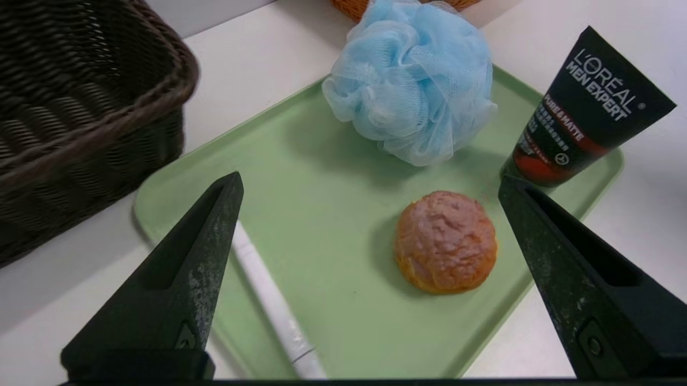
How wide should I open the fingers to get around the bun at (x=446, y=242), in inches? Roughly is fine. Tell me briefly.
About 3 in.
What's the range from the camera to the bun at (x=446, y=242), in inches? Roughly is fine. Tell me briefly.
The bun at (x=446, y=242) sits about 9 in away.
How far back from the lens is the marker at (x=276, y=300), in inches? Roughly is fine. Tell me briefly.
9 in, roughly.
